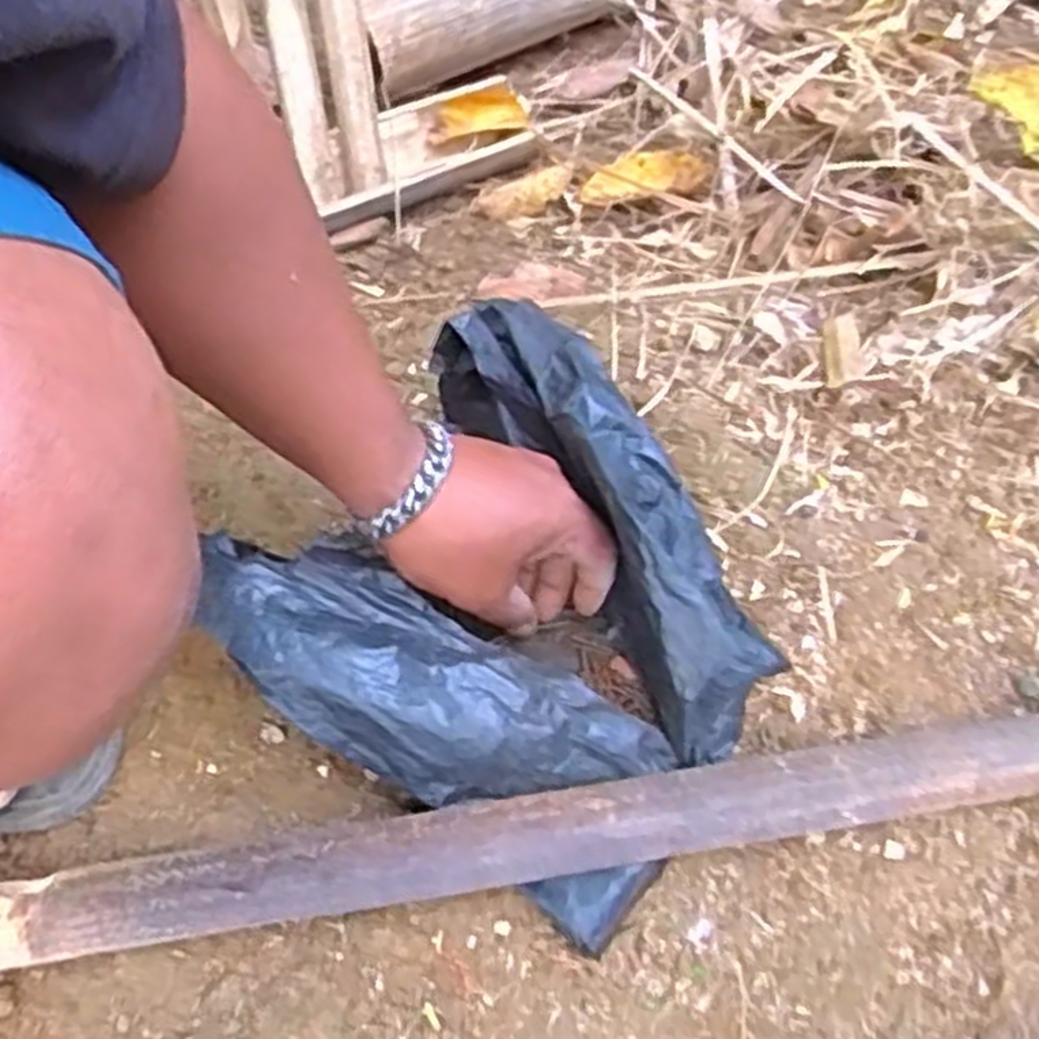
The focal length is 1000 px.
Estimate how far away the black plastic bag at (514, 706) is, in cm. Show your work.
Endpoints: (220, 534), (597, 955)
Physical span ≈ 27.2 cm
Span in the image = √((597 - 220)² + (955 - 534)²) = 565 px
Distance = focal length · physical span / span in the image = 1000 · 27.2 / 565 = 48.1 cm
